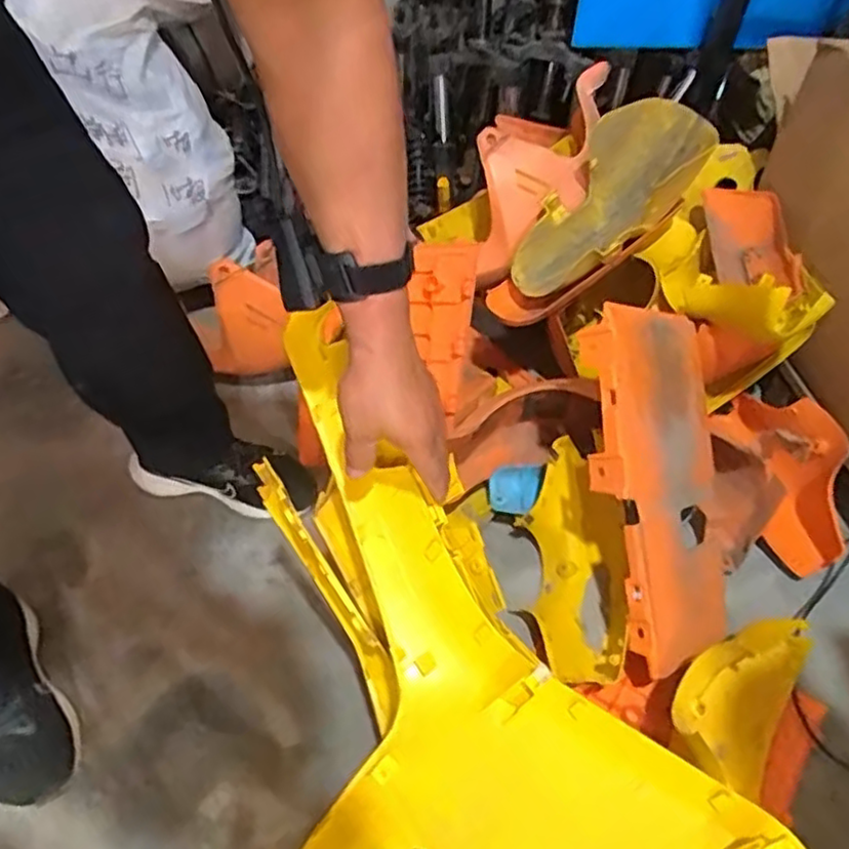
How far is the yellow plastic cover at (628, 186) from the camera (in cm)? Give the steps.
Opposite edges: (671, 100), (540, 298)
Actual span ≈ 35.2 cm
Span in pixels = √((671 - 540)² + (298 - 100)²) = 237 px
Focal length ≈ 680 px
Depth = focal length · actual span / span in pixels = 680 · 35.2 / 237 = 101.0 cm
